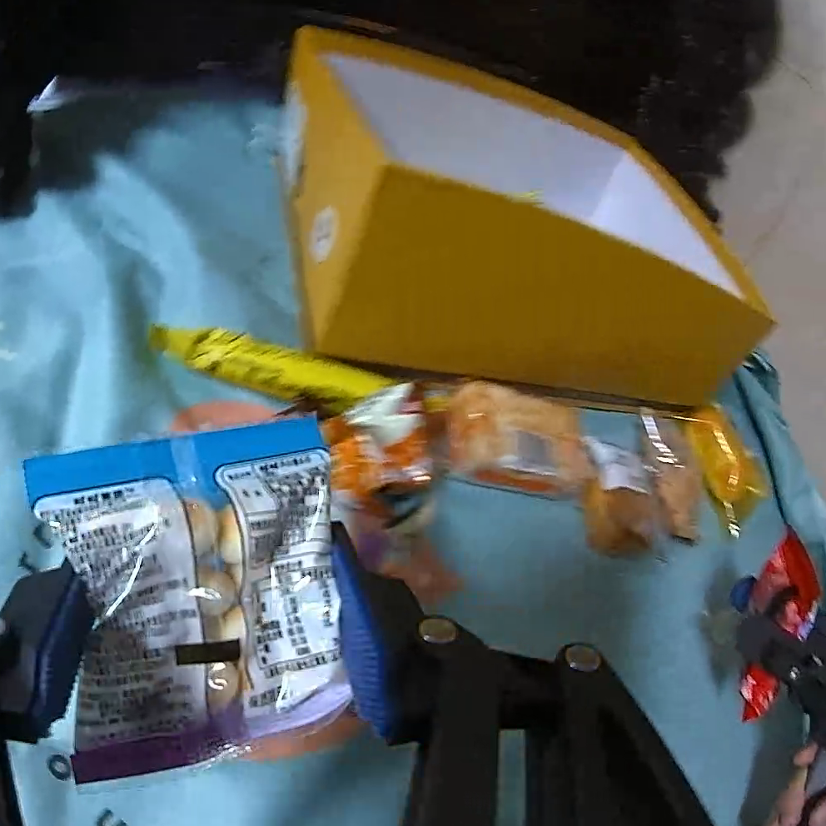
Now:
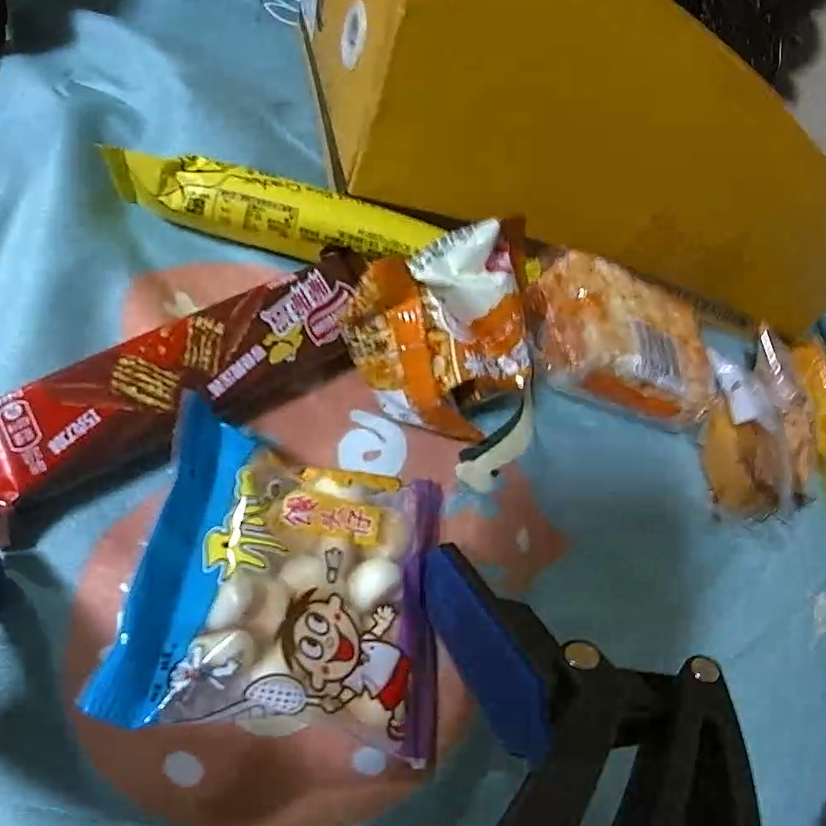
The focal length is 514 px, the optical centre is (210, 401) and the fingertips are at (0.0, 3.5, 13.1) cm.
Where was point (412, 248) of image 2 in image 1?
[357, 395]
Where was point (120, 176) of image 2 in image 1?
[156, 337]
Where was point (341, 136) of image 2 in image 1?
[313, 303]
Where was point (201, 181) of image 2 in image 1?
[217, 350]
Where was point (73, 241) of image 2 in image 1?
[130, 391]
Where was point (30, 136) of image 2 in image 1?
[78, 287]
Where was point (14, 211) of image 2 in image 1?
[78, 357]
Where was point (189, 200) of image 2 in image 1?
[209, 362]
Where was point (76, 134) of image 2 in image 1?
[118, 295]
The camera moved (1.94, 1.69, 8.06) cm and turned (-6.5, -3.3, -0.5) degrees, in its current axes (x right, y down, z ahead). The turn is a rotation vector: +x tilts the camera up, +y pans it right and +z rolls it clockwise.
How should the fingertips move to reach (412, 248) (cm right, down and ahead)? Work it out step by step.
Match in image 1: (357, 395)
Lens distortion: too large to triangulate
Depth by eye: about 13.6 cm
Right of the camera: about 5.9 cm
Down from the camera: about -4.4 cm
From the fingertips = (right, down, depth) - fingertips = (5.9, -4.4, 13.6) - (0.0, 3.5, 13.1) = (5.9, -7.9, 0.5) cm
Between the fingers? no
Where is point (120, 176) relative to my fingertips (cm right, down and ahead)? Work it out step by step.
Match in image 1: (156, 337)
Lens distortion: too large to triangulate
Depth by eye: about 15.5 cm
Right of the camera: about -3.0 cm
Down from the camera: about -7.4 cm
From the fingertips = (right, down, depth) - fingertips = (-3.0, -7.4, 15.5) - (0.0, 3.5, 13.1) = (-3.0, -10.9, 2.4) cm
Between the fingers? no
